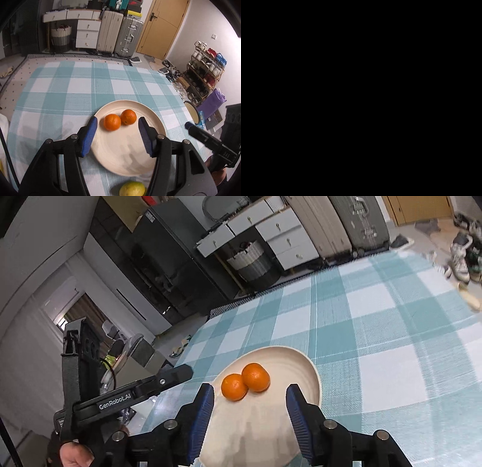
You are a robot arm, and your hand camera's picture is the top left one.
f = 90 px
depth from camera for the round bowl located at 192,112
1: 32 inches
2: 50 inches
1
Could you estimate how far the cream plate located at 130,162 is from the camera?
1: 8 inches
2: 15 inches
1
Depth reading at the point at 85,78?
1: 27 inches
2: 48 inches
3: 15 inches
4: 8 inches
3
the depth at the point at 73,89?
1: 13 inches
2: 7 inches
1
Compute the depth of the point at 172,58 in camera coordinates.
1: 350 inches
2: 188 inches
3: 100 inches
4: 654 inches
3
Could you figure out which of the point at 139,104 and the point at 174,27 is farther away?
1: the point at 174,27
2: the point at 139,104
1
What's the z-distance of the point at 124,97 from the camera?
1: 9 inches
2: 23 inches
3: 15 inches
3
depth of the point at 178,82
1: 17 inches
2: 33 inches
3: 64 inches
3
